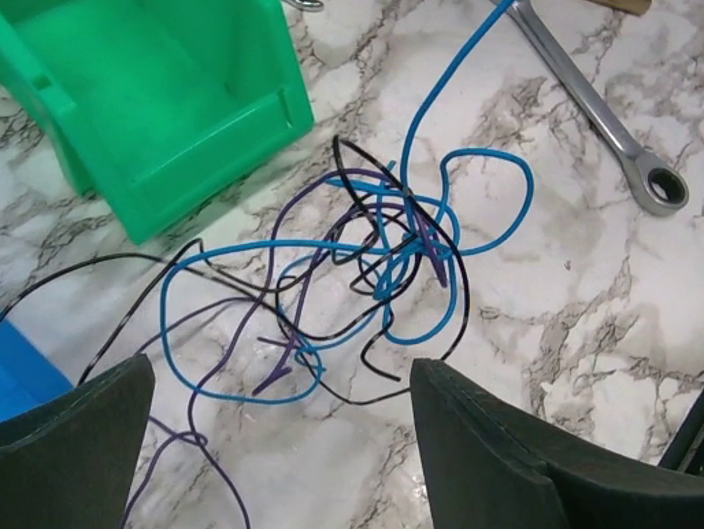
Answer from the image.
Question: Versus the silver wrench at 658,187, is the green bin at 159,80 further right or further left in the image?
Answer: left

Question: On the screen, to get to the silver wrench at 658,187, which vertical direction does the green bin at 159,80 need to take?
Answer: down

